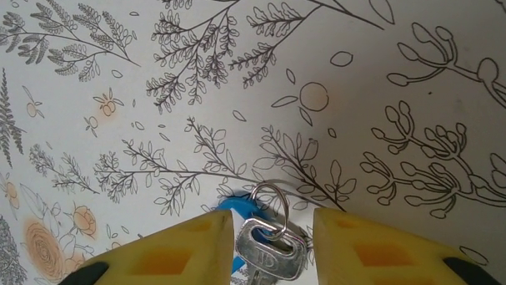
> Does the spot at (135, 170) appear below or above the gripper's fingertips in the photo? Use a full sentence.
The spot at (135, 170) appears above the gripper's fingertips in the photo.
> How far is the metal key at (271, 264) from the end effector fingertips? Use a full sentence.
Right now, the metal key at (271, 264) is 2.7 cm from the gripper tips.
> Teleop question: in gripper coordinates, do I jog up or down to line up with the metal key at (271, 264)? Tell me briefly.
Go down.
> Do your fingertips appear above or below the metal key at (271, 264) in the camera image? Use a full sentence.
In the camera image, the fingertips are above the metal key at (271, 264).
